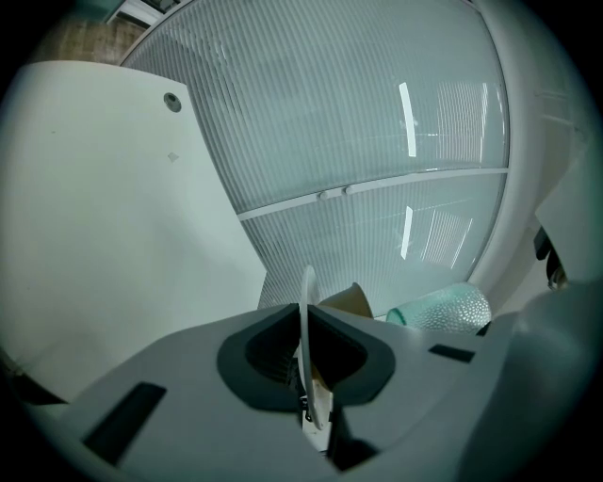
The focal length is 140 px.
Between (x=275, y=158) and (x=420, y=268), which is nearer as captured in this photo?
(x=275, y=158)

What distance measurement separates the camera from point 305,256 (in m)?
0.712

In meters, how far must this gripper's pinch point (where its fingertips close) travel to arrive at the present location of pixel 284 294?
0.832

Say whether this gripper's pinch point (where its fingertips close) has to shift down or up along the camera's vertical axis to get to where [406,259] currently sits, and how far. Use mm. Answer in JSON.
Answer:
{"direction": "down", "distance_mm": 71}

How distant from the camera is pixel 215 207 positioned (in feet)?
1.271

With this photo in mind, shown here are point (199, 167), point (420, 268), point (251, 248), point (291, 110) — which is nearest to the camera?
point (199, 167)

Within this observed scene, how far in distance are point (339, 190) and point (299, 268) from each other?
45.1cm

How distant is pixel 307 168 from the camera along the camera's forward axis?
493 millimetres

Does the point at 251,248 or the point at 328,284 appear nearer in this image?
the point at 251,248

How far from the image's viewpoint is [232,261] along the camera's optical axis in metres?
0.431

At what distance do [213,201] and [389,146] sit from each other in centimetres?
64.4

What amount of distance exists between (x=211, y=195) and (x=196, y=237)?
14.7 centimetres

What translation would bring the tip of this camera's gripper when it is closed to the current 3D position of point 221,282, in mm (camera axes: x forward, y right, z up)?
(251, -236, -73)

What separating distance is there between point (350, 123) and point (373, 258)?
2.087ft

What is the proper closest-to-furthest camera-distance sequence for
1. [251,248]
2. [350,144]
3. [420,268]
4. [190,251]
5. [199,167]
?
[190,251] < [199,167] < [350,144] < [251,248] < [420,268]

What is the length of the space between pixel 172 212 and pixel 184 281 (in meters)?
0.151

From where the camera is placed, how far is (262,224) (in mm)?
613

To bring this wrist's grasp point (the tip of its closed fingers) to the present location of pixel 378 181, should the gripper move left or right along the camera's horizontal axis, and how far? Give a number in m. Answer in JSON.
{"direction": "right", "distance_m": 0.286}

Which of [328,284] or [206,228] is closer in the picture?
[206,228]

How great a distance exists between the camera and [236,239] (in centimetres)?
47.5

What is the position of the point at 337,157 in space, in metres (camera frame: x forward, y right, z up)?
(0.470, 0.127, 0.295)

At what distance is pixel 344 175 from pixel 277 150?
265 mm

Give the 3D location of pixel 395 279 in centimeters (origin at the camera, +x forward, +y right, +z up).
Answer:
(81.0, 59.9, -26.5)

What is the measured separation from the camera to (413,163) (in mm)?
457

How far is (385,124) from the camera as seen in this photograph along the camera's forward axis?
39.0 cm

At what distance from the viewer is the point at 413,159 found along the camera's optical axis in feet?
1.471

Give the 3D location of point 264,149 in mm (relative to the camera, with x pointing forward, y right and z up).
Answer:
(454, -138, 322)
